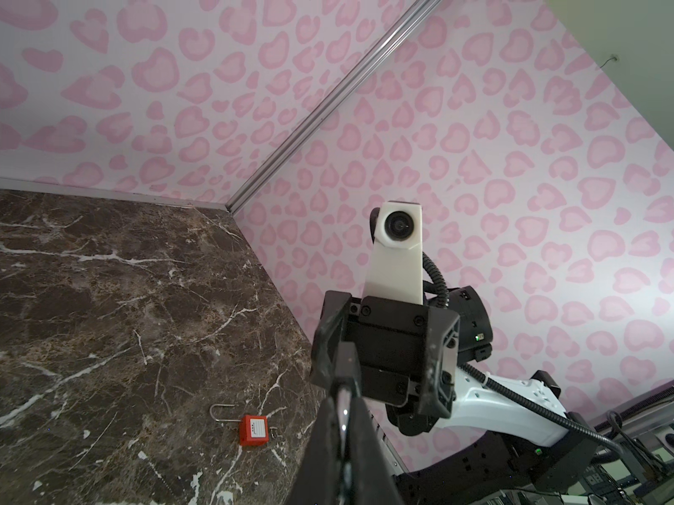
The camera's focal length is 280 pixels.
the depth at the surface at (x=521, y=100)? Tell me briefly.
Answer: That's 0.677 metres.
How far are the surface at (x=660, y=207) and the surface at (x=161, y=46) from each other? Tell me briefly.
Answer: Roughly 1.019 metres.
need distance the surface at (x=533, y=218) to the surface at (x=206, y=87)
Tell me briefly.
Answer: approx 0.775 metres
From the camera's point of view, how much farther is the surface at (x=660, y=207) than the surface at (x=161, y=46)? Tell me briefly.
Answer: 0.183 metres farther.
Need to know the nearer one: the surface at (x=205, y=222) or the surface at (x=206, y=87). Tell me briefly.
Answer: The surface at (x=206, y=87) is closer.
